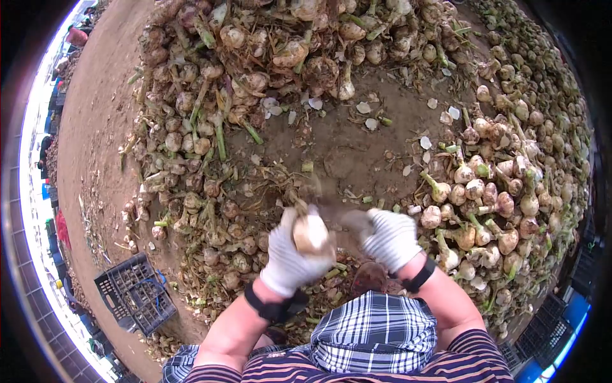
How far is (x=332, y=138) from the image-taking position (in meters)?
0.419

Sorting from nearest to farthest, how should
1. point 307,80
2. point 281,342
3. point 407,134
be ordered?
1. point 307,80
2. point 407,134
3. point 281,342

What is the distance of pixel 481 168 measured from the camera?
11.81 inches

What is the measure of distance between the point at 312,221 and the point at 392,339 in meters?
0.171

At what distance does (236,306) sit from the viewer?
0.241m

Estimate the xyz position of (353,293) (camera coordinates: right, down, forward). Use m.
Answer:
(0.111, 0.235, 0.433)

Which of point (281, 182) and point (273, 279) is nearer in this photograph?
point (273, 279)

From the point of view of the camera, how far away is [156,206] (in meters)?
0.564

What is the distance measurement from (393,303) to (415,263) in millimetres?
114

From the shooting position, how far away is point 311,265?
23.8 cm

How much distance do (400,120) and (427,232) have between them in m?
0.281

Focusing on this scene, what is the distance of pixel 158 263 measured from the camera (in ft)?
1.914

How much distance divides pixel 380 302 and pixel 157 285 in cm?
83.6

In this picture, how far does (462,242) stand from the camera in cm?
34.1

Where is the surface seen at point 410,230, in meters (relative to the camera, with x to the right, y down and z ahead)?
(0.177, 0.058, 0.305)

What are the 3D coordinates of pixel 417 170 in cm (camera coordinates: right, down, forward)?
(25.0, -6.1, 39.7)

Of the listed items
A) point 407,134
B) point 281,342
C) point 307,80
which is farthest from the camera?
point 281,342

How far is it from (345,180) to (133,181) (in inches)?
31.32

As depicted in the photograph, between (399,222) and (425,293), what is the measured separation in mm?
130

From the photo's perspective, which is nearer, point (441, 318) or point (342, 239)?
point (441, 318)

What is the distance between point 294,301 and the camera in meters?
0.284

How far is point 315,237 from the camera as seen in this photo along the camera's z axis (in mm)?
240

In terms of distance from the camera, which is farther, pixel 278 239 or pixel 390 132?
pixel 390 132
